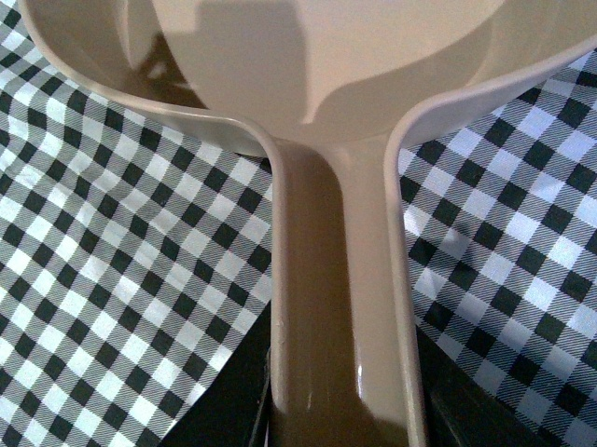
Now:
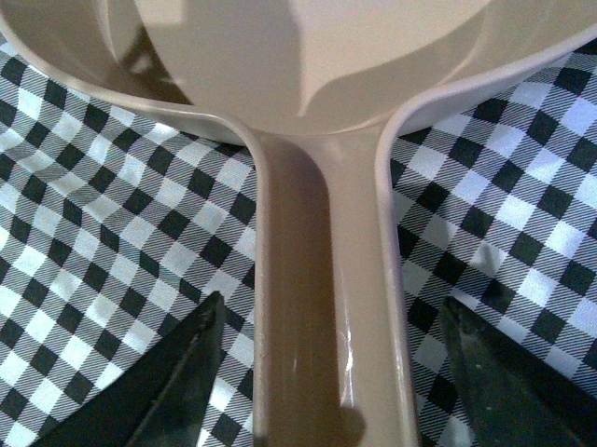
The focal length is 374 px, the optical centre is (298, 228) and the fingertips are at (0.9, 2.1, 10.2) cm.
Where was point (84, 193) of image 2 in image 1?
[121, 188]
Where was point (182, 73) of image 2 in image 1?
[197, 78]
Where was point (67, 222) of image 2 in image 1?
[100, 214]
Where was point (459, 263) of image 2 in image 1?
[472, 271]
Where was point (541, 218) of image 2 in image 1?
[544, 233]
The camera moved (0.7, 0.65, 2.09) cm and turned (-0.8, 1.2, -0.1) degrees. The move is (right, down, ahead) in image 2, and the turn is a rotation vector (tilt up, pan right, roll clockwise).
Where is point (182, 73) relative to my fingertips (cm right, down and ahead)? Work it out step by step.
Match in image 1: (197, 78)
Lens distortion: small
Corrected for the turn = (197, 78) rotated by (0.8, -1.2, 0.1) degrees = (188, 71)
Shift in x = 188 - 182 = 6 px, too small to triangulate
Estimated depth: about 16.0 cm
Right of the camera = (x - centre x) * depth / focal length = (182 - 298) * 16.0 / 374 = -5.0 cm
Down from the camera = (y - centre y) * depth / focal length = (73 - 228) * 16.0 / 374 = -6.6 cm
From the fingertips = (right, down, depth) - fingertips = (-5.0, -6.6, 16.0) - (0.9, 2.1, 10.2) = (-5.9, -8.7, 5.8) cm
Between the fingers? no
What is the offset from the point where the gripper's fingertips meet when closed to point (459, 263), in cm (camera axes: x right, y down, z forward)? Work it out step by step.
Match in image 1: (472, 271)
Lens distortion: small
Corrected for the turn = (472, 271) rotated by (0.8, -1.2, 0.1) degrees = (462, 266)
Shift in x = 462 - 459 = 3 px, too small to triangulate
Estimated depth: about 13.8 cm
Right of the camera = (x - centre x) * depth / focal length = (459 - 298) * 13.8 / 374 = 5.9 cm
Down from the camera = (y - centre y) * depth / focal length = (263 - 228) * 13.8 / 374 = 1.3 cm
From the fingertips = (right, down, depth) - fingertips = (5.9, 1.3, 13.8) - (0.9, 2.1, 10.2) = (5.0, -0.8, 3.6) cm
Between the fingers? no
